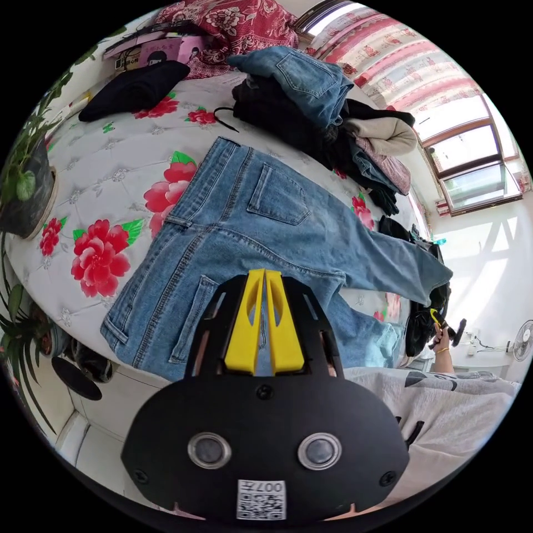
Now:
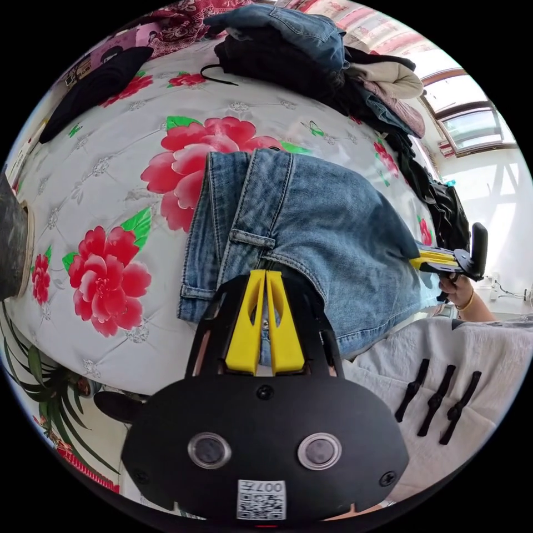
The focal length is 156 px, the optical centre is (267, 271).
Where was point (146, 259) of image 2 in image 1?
[130, 253]
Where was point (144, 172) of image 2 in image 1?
[146, 193]
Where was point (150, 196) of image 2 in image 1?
[146, 212]
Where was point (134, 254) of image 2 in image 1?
[124, 247]
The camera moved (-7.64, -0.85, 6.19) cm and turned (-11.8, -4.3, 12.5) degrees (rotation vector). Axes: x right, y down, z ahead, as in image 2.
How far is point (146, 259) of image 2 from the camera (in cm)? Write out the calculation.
Same point in image 1: (130, 253)
Lens distortion: too large to triangulate
Estimated depth ≈ 14.3 cm
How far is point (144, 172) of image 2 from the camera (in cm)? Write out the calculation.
Same point in image 1: (146, 193)
Lens distortion: too large to triangulate
Estimated depth ≈ 13.7 cm
